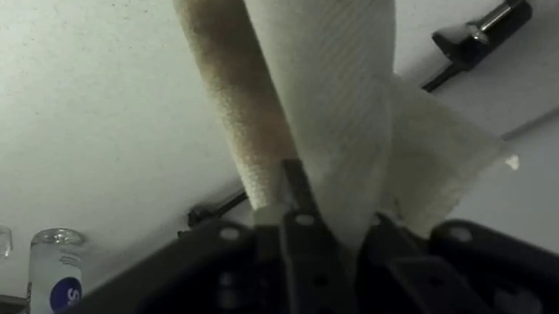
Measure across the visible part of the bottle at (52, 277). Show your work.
Real size ≈ 7.1 cm
Edge pixels: (28, 276), (80, 280)
Apparent size = √((80 − 28)² + (280 − 276)²) = 52 px
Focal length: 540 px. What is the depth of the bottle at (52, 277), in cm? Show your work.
Depth = focal length × real size / apparent size = 540 × 7.1 / 52 = 73.7 cm
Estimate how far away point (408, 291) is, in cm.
9.5
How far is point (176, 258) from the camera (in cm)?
11.1
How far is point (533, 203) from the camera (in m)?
0.64
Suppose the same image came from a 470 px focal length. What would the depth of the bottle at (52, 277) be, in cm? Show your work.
Depth = focal length × real size / apparent size = 470 × 7.1 / 52 = 64.2 cm
